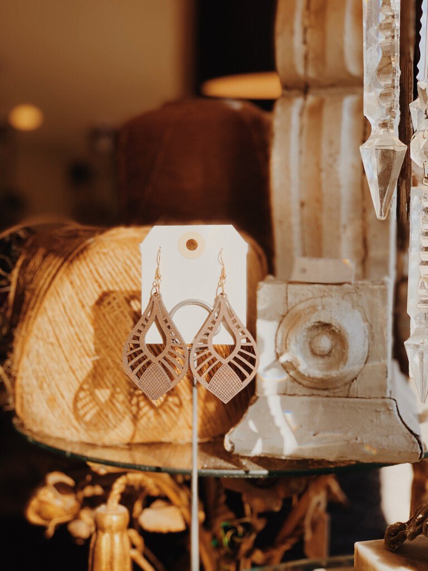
Question: Need depth of the earring display card at x=194, y=274 from the camera.
Options: 33.1 inches | 20.2 inches
Answer: 20.2 inches

Question: Taking depth into account, what's the distance between the faceted glass crystal at x=382, y=169 and the teardrop-shaped earring at x=215, y=363?
Options: 5.1 inches | 2.6 inches
Answer: 5.1 inches

Question: How far off is the pair of dangling earrings from whoever took this picture?
Options: 33.8 inches | 11.7 inches | 19.9 inches
Answer: 19.9 inches

Question: Of the two, the faceted glass crystal at x=382, y=169 and the surface at x=316, y=319, which is closest to the camera?
Options: the faceted glass crystal at x=382, y=169 | the surface at x=316, y=319
Answer: the faceted glass crystal at x=382, y=169

Question: I want to know how far the coiled twine spool at x=91, y=339 is from the pair of dangling earrings at x=200, y=349.
Options: 8.0 inches | 22.6 inches | 13.5 inches | 4.8 inches
Answer: 4.8 inches

Question: What depth would a depth sensor at the camera report for the teardrop-shaped earring at x=215, y=363?
Options: 35.2 inches | 107.9 inches | 20.1 inches | 61.6 inches
Answer: 20.1 inches

Question: Which object has the greater depth, the coiled twine spool at x=91, y=339 or the earring hook loop at x=157, y=276?
Options: the earring hook loop | the coiled twine spool
Answer: the coiled twine spool

